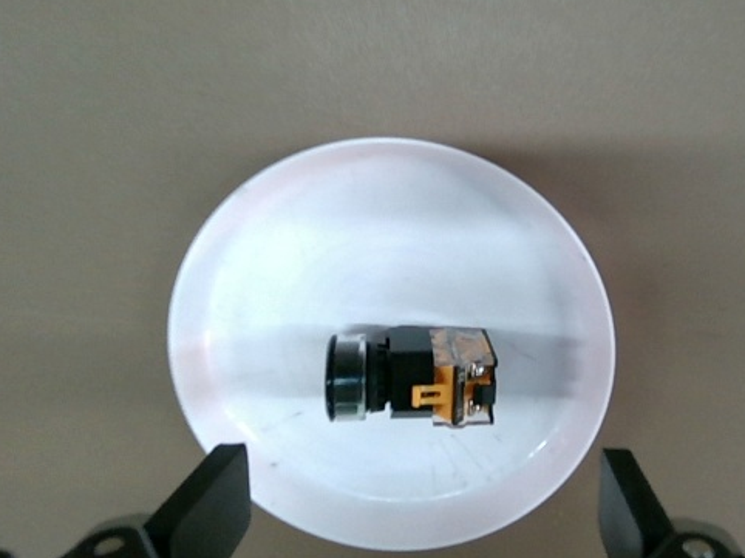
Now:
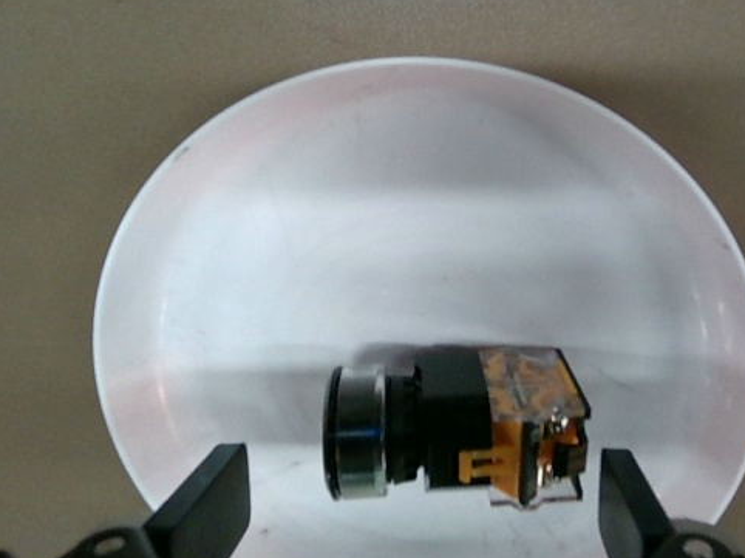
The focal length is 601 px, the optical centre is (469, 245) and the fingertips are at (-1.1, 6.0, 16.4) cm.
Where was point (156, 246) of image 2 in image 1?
[215, 254]
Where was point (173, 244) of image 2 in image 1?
[225, 254]
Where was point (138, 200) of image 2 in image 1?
[208, 223]
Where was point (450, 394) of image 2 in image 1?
[408, 350]
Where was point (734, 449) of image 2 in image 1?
[597, 397]
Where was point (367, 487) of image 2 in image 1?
[352, 413]
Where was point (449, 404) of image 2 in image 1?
[406, 356]
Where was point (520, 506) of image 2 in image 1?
[452, 425]
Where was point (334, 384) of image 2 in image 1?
[332, 345]
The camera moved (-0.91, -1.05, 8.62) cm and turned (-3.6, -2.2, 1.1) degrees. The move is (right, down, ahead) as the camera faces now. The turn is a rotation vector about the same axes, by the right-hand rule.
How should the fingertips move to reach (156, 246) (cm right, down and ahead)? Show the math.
Match in image 1: (215, 254)
Lens distortion: small
Without the rotation = (215, 254) rotated by (3.6, 2.2, -1.1) degrees = (241, 221)
Shift in x = 241 - 156 = 85 px
Pixels from centre = 241 - 469 = -228 px
Depth = (focal length · move right - pixels from centre · move ahead) / shift = (601 · (-0.91) - (-228) · 8.62) / 85 = (-546.91 - (-1965.36)) / 85 = 1418.45 / 85 = 16.7 cm
Right of the camera = (x - centre x) · depth / focal length = (156 - 469) · 16.7 / 601 = -8.7 cm
Down from the camera = (y - centre y) · depth / focal length = (246 - 245) · 16.7 / 601 = 0.0 cm
From the fingertips = (right, down, depth) - fingertips = (-8.7, 0.0, 16.7) - (-1.1, 6.0, 16.4) = (-7.6, -6.0, 0.3) cm
If I closed now, would that point be between the fingertips? no
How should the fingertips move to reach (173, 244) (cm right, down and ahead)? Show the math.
Match in image 1: (225, 254)
Lens distortion: small
Without the rotation = (225, 254) rotated by (3.6, 2.2, -1.1) degrees = (251, 221)
Shift in x = 251 - 173 = 78 px
Pixels from centre = 251 - 469 = -218 px
Depth = (focal length · move right - pixels from centre · move ahead) / shift = (601 · (-0.91) - (-218) · 8.62) / 78 = (-546.91 - (-1879.16)) / 78 = 1332.25 / 78 = 17.1 cm
Right of the camera = (x - centre x) · depth / focal length = (173 - 469) · 17.1 / 601 = -8.4 cm
Down from the camera = (y - centre y) · depth / focal length = (244 - 245) · 17.1 / 601 = 0.0 cm
From the fingertips = (right, down, depth) - fingertips = (-8.4, 0.0, 17.1) - (-1.1, 6.0, 16.4) = (-7.3, -6.0, 0.7) cm
If I closed now, would that point be between the fingertips? no
